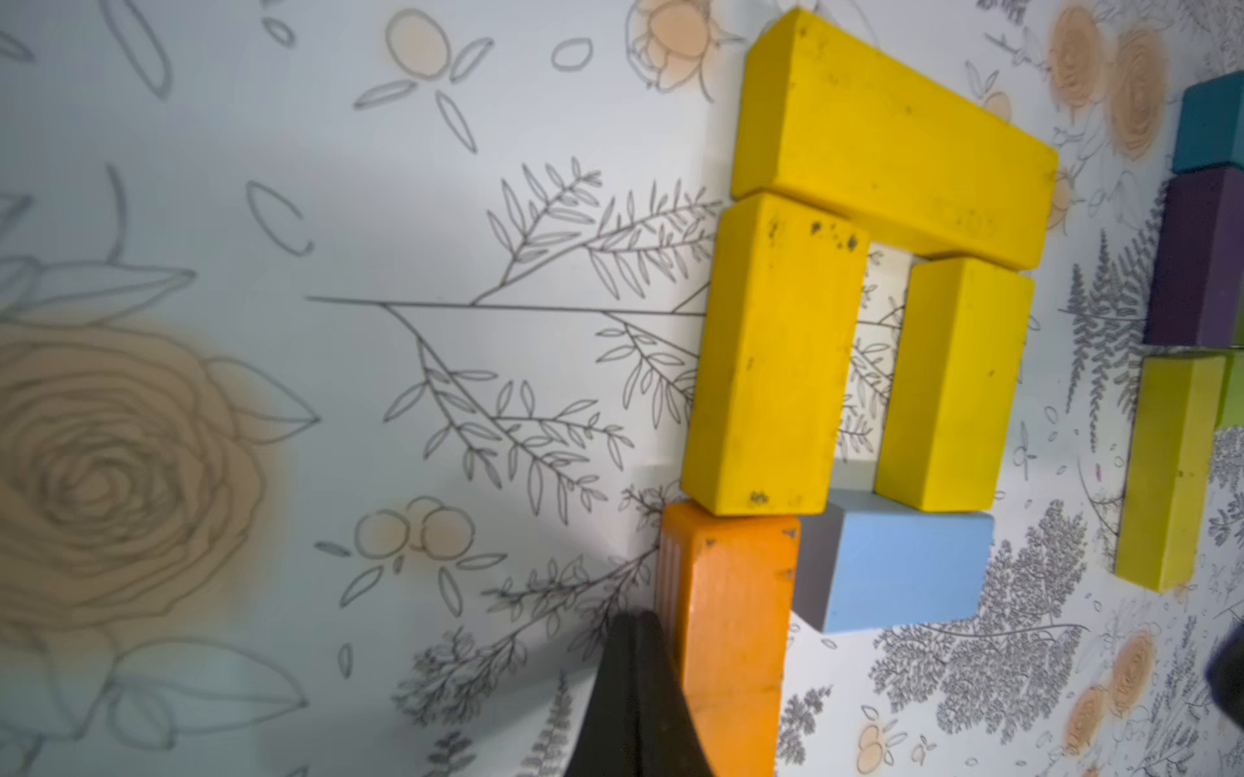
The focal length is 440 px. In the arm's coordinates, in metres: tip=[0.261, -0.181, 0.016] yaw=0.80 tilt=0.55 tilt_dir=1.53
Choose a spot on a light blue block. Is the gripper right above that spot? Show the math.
Light blue block: pixel (891, 562)
Where the gripper would land: (624, 628)
Error right in the picture ~ 0.064 m
Error up in the picture ~ 0.009 m
Picture right, in the arm's axes = (cos(yaw), sin(yaw)) = (cos(0.80), sin(0.80)) = (0.697, 0.717)
Picture up, in the arm's axes = (-sin(yaw), cos(yaw)) = (-0.717, 0.697)
Move = error right * picture right + error up * picture up = 0.064 * (0.697, 0.717) + 0.009 * (-0.717, 0.697) = (0.038, 0.052) m
New position = tip + move = (0.261, -0.181) + (0.038, 0.052) = (0.299, -0.129) m
Distance to move = sqrt(0.038**2 + 0.052**2) = 0.064 m
Lined up (within 0.02 m)? 0.064 >= 0.02, so no
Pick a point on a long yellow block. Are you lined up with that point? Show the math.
Long yellow block: pixel (965, 319)
Where the gripper would land: (624, 628)
Error right in the picture ~ 0.084 m
Error up in the picture ~ 0.064 m
Picture right, in the arm's axes = (cos(yaw), sin(yaw)) = (cos(0.80), sin(0.80)) = (0.697, 0.717)
Picture up, in the arm's axes = (-sin(yaw), cos(yaw)) = (-0.717, 0.697)
Move = error right * picture right + error up * picture up = 0.084 * (0.697, 0.717) + 0.064 * (-0.717, 0.697) = (0.013, 0.105) m
New position = tip + move = (0.261, -0.181) + (0.013, 0.105) = (0.274, -0.076) m
Distance to move = sqrt(0.013**2 + 0.105**2) = 0.106 m
Lined up (within 0.02 m)? 0.106 >= 0.02, so no
